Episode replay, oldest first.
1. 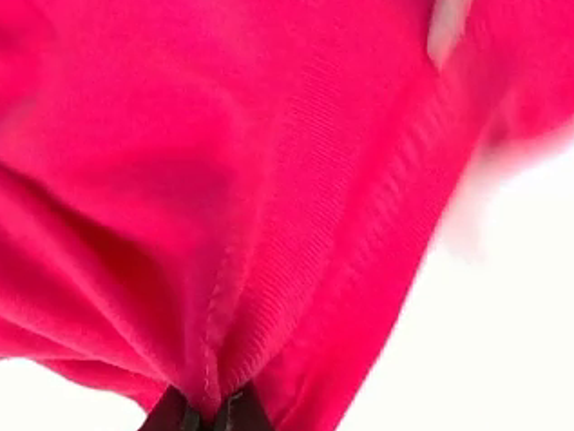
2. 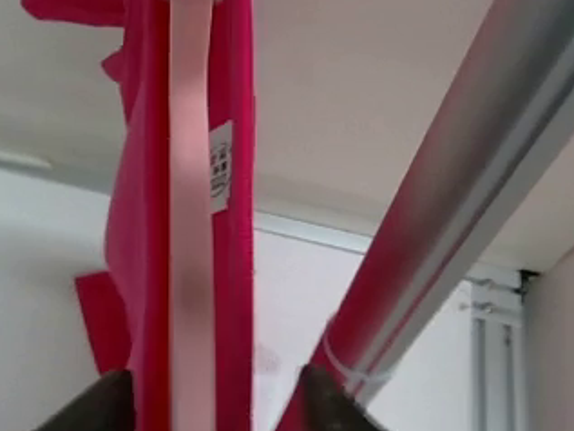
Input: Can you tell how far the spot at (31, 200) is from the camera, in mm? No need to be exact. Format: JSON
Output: {"estimate_mm": 696}
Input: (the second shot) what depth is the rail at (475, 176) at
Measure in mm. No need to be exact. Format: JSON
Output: {"estimate_mm": 117}
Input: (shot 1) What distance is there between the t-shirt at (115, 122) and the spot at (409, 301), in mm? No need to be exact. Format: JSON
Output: {"estimate_mm": 109}
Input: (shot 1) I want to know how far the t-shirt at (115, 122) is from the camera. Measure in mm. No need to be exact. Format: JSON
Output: {"estimate_mm": 198}
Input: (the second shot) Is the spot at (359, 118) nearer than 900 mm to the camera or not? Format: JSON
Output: {"estimate": true}
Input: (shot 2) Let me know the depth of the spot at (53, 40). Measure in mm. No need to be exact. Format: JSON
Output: {"estimate_mm": 615}
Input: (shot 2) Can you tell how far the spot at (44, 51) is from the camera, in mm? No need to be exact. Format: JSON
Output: {"estimate_mm": 626}
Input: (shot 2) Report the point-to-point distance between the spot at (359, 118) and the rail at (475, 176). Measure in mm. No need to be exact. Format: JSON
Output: {"estimate_mm": 536}
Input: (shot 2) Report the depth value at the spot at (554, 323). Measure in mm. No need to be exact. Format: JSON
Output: {"estimate_mm": 744}
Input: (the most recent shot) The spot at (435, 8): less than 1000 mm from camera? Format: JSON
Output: {"estimate": true}
